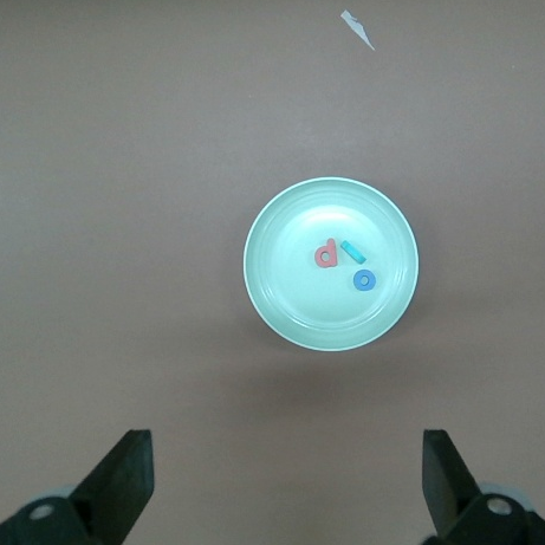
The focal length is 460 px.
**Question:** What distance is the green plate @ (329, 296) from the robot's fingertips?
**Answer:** The green plate @ (329, 296) is 0.378 meters away.

